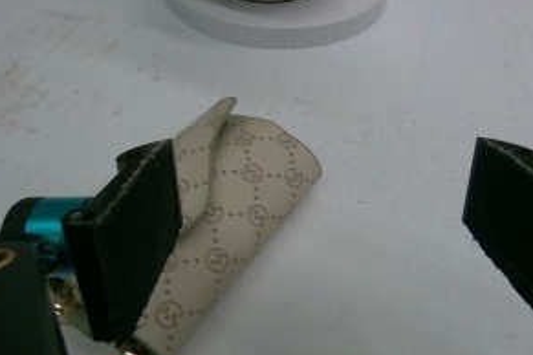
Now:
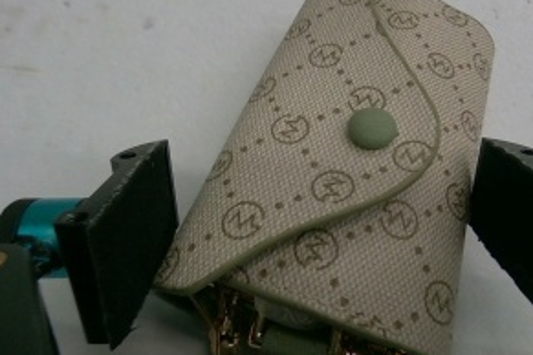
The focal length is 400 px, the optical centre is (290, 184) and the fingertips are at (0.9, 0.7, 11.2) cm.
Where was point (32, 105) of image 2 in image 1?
[27, 153]
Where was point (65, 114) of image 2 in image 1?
[42, 162]
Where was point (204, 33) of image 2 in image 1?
[149, 124]
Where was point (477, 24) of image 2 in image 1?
[303, 148]
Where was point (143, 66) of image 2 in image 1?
[101, 140]
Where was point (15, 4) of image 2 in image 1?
[46, 89]
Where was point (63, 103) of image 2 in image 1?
[44, 155]
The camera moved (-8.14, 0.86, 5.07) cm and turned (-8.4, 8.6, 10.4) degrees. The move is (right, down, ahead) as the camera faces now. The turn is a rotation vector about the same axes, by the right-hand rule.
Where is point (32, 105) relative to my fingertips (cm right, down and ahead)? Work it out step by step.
In image 1: (27, 153)
Lens distortion: small
With the camera's turn undone = (27, 153) rotated by (8.4, -8.6, -10.4) degrees = (-81, 147)
Disparity in x = -81 - 32 = -113 px
Pixels from centre = -81 - 290 = -371 px
Depth = (focal length * move right - pixels from centre * move ahead) / disparity = (400 * (-8.14) - (-371) * 5.07) / (-113) = (-3256 - (-1880.97)) / (-113) = -1375.03 / (-113) = 12.2 cm
Right of the camera = (x - centre x) * depth / focal length = (32 - 290) * 12.2 / 400 = -7.9 cm
Down from the camera = (y - centre y) * depth / focal length = (105 - 184) * 12.2 / 400 = -2.4 cm
Offset = (right, down, depth) - fingertips = (-7.9, -2.4, 12.2) - (0.9, 0.7, 11.2) = (-8.8, -3.1, 1.0) cm
Between the fingers? no
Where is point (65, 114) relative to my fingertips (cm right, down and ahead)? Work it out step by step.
In image 1: (42, 162)
Lens distortion: small
With the camera's turn undone = (42, 162) rotated by (8.4, -8.6, -10.4) degrees = (-59, 154)
Disparity in x = -59 - 65 = -124 px
Pixels from centre = -59 - 290 = -349 px
Depth = (focal length * move right - pixels from centre * move ahead) / disparity = (400 * (-8.14) - (-349) * 5.07) / (-124) = (-3256 - (-1769.43)) / (-124) = -1486.57 / (-124) = 12.0 cm
Right of the camera = (x - centre x) * depth / focal length = (65 - 290) * 12.0 / 400 = -6.8 cm
Down from the camera = (y - centre y) * depth / focal length = (114 - 184) * 12.0 / 400 = -2.1 cm
Offset = (right, down, depth) - fingertips = (-6.8, -2.1, 12.0) - (0.9, 0.7, 11.2) = (-7.7, -2.8, 0.8) cm
Between the fingers? no
